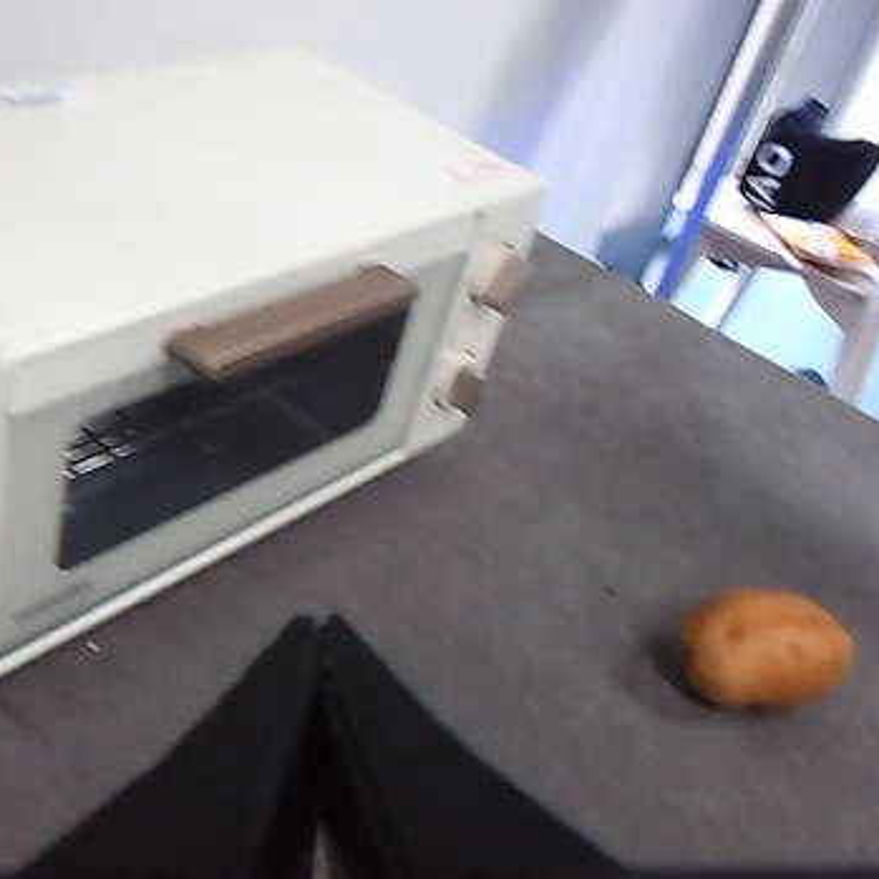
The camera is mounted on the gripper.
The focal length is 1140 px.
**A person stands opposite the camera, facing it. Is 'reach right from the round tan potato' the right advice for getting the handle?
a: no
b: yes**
b

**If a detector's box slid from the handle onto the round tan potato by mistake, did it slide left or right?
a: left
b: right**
b

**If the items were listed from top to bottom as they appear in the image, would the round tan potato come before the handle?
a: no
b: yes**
a

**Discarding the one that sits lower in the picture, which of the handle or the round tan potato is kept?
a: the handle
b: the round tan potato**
a

